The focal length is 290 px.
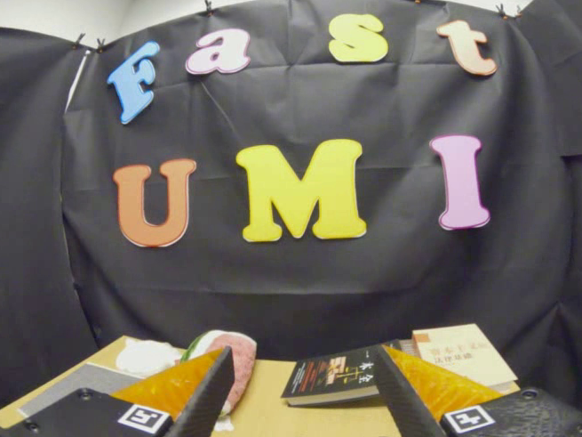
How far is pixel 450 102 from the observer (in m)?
0.71

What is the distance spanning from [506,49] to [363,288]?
114.0 centimetres

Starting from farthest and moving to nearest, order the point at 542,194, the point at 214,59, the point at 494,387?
the point at 214,59, the point at 542,194, the point at 494,387

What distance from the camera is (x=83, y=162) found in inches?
35.43

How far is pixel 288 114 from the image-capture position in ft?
2.59

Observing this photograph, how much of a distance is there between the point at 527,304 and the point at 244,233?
37.73 inches

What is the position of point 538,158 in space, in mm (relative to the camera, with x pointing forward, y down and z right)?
(642, -228, 788)

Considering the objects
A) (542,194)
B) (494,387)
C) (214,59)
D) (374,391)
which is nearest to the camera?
(494,387)

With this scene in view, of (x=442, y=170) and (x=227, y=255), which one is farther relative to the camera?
(x=227, y=255)

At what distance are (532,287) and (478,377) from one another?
22.25 inches

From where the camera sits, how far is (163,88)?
868 mm

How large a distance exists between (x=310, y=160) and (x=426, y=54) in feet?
1.92

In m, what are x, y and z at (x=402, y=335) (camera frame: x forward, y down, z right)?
(0.744, 0.401, 0.325)

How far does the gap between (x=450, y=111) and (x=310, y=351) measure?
941mm

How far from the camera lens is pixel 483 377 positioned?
32.6cm

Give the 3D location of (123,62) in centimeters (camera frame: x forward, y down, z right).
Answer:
(89.5, -77.1, -74.8)

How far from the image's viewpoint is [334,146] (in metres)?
0.77

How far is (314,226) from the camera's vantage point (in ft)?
2.58

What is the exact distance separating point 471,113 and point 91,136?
1.39m

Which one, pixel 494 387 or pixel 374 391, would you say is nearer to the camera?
pixel 494 387

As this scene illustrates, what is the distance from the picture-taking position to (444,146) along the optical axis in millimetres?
713

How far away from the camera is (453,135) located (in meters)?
0.71

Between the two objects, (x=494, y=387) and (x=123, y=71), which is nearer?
(x=494, y=387)
